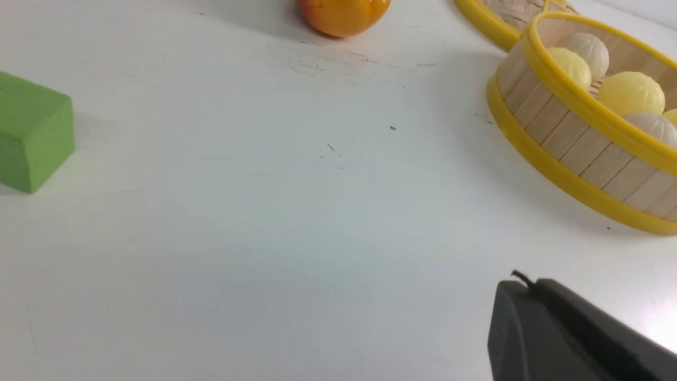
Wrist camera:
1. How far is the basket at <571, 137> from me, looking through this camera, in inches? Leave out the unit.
14.2
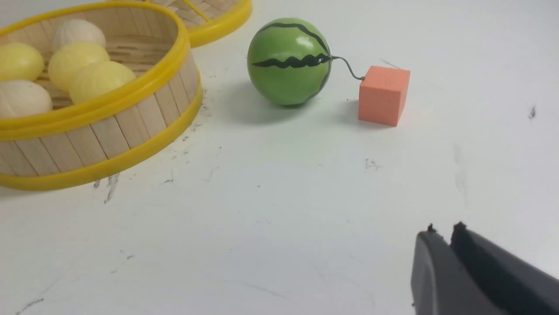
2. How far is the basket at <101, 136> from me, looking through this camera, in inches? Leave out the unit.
12.0
